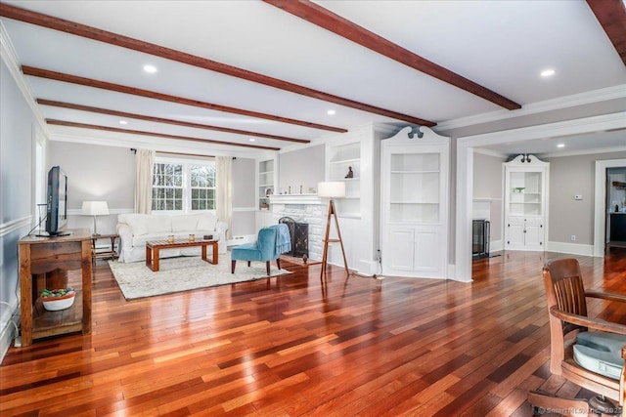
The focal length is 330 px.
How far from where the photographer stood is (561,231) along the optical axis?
8.04 m

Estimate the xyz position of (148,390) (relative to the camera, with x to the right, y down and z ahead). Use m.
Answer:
(-1.06, 1.17, 2.10)

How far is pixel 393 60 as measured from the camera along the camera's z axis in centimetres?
286

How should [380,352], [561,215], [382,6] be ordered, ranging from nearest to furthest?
[382,6] → [380,352] → [561,215]

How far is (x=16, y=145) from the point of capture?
320cm

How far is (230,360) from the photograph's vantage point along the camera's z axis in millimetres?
2494

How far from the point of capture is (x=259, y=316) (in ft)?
11.2

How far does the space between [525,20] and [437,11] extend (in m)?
0.67

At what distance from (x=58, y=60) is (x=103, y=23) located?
104 centimetres

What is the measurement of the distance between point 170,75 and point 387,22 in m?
2.26

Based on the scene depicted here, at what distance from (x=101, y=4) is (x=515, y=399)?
144 inches

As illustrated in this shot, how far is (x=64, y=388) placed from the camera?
6.92 feet

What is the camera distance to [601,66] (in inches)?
121

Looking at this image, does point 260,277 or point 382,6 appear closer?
point 382,6

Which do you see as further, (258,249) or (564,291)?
(258,249)

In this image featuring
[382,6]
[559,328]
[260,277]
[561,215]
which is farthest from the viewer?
[561,215]

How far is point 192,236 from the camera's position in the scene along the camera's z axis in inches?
238

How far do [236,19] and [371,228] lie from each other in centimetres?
388

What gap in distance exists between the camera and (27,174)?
12.4ft

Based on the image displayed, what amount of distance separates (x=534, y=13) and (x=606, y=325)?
2003 mm

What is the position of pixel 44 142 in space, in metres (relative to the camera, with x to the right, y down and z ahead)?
(-4.63, -1.15, 5.62)

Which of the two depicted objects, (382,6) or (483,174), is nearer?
(382,6)

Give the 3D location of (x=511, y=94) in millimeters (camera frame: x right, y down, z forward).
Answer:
(2344, -1354, 3855)
